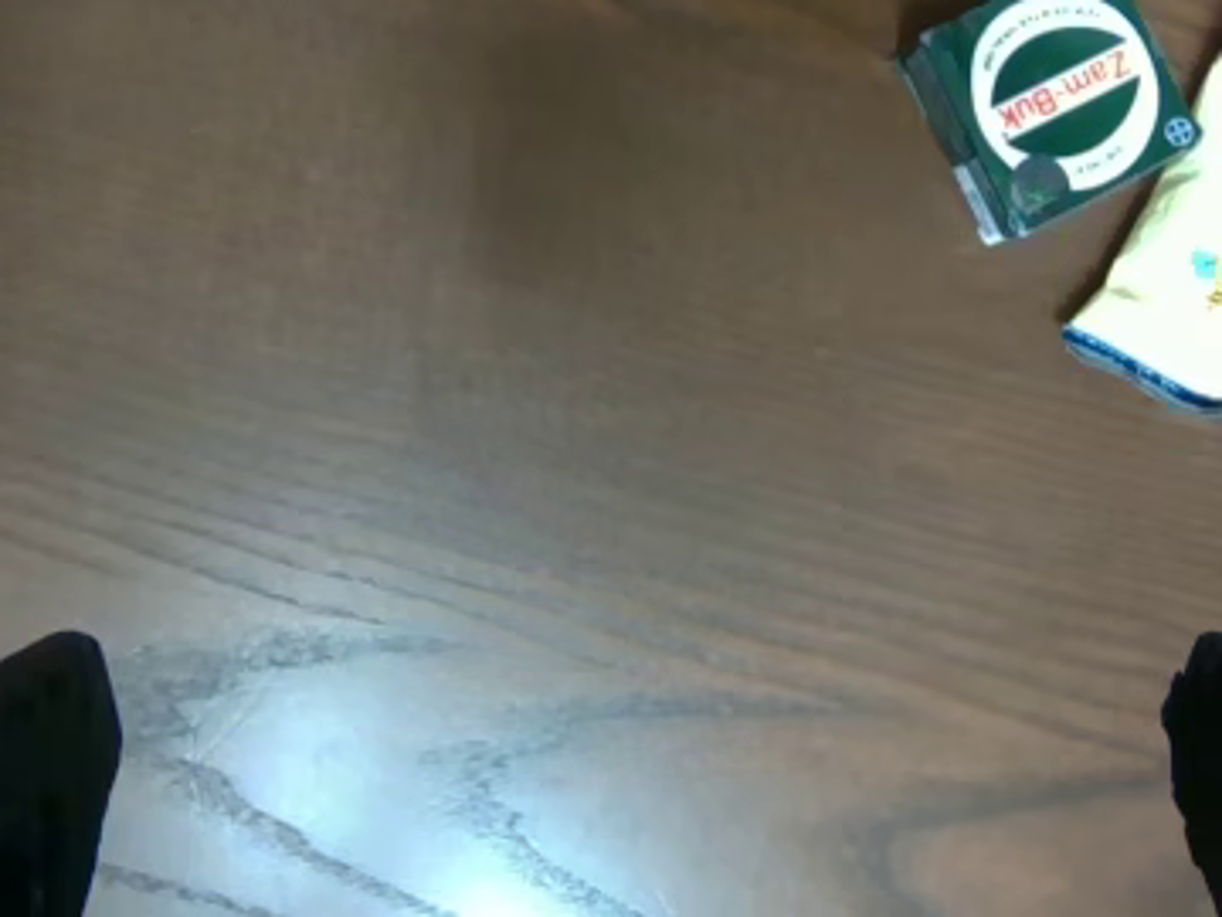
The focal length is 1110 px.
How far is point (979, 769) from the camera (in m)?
0.317
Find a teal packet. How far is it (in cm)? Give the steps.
Location: (1043, 79)
Endpoints: (946, 147), (1157, 46)
Apparent size = sqrt((1157 - 946)**2 + (147 - 46)**2) = 234 px
True size ~ 6.6 cm
Distance from the camera = focal length * true size / apparent size = 1110 * 6.6 / 234 = 31.3 cm
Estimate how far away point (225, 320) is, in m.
0.297
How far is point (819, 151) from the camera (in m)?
0.321
